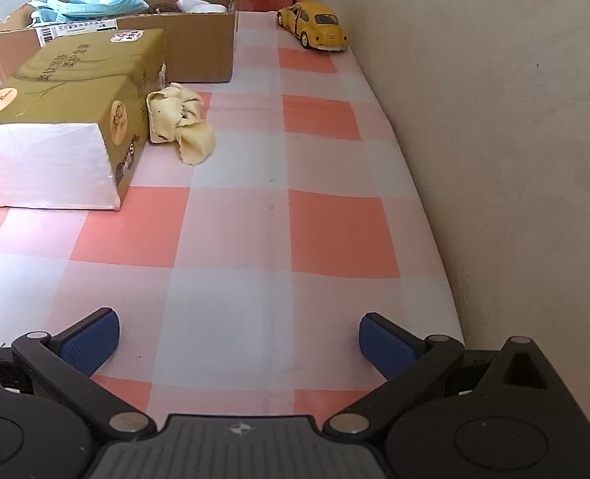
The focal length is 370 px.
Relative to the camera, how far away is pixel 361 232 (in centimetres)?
19.7

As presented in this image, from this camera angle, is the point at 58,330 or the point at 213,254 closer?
the point at 58,330

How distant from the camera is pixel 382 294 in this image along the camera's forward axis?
173mm

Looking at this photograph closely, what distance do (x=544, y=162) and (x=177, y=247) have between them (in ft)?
0.565

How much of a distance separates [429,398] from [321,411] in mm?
72

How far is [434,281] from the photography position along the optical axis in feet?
0.598

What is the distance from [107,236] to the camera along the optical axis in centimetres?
17.3

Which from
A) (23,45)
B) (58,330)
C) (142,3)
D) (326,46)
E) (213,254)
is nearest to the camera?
(58,330)

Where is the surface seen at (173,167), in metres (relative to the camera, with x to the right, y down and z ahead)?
(-0.072, -0.043, 0.212)

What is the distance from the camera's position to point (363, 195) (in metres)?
0.216

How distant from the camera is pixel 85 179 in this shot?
164mm

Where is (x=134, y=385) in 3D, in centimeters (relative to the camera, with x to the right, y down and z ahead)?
(-6.1, 5.8, 12.8)

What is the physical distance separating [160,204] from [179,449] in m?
0.162

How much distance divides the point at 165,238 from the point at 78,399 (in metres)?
0.129

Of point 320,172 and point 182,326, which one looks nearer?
point 182,326

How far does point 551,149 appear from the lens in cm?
12.3

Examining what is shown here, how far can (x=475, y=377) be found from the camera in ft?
0.277

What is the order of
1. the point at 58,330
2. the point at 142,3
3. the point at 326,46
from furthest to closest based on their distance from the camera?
the point at 326,46, the point at 142,3, the point at 58,330

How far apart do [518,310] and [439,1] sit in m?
0.190

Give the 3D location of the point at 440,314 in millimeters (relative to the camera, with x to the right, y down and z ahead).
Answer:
(72, 36, 170)

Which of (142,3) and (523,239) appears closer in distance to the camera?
(523,239)

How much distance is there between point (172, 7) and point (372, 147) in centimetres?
27.0

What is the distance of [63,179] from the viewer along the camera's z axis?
162 mm
